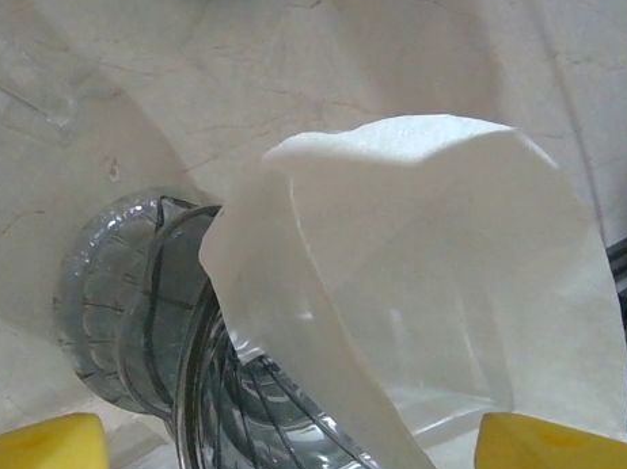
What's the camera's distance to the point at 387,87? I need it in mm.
351 mm

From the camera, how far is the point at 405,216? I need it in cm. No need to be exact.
13 cm

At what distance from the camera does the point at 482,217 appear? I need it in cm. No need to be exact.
13 cm

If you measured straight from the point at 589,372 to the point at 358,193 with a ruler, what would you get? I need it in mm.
84 mm

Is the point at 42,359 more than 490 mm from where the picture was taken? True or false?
False

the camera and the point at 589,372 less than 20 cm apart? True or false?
True

